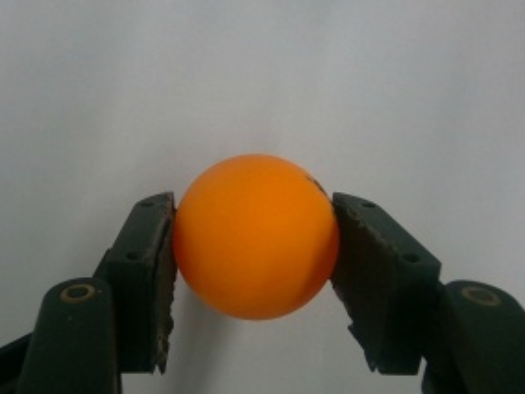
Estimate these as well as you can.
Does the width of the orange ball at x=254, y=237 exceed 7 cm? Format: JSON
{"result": false}

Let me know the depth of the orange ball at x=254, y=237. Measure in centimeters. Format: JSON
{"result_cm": 7.4}

